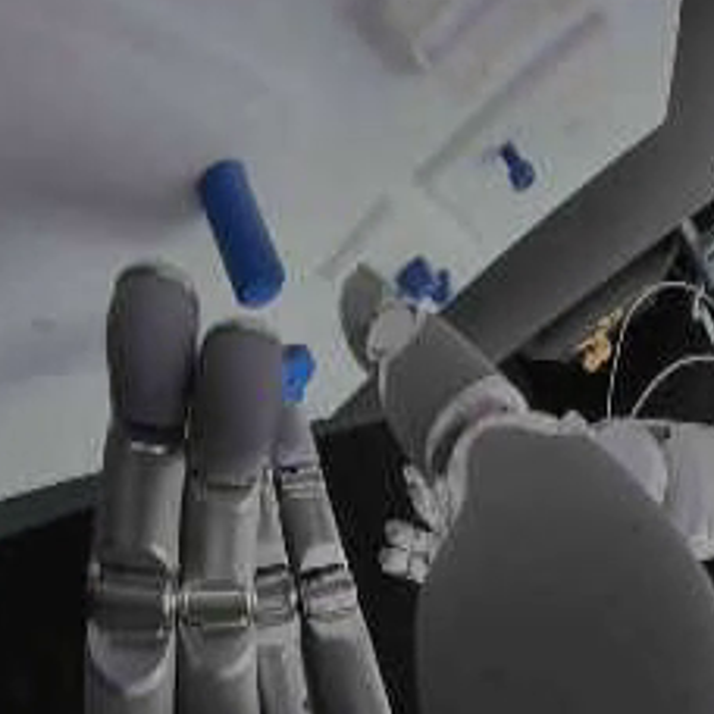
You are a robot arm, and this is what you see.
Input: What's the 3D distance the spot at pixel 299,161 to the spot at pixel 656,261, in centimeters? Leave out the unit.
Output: 149.0
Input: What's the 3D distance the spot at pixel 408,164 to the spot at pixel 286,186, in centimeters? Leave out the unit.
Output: 6.0
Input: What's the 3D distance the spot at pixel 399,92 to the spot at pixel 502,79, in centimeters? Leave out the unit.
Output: 5.1
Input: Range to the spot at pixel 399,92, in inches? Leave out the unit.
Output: 6.3
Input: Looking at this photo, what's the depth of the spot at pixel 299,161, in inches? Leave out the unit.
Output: 6.4
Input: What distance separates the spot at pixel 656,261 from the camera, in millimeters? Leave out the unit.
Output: 1228
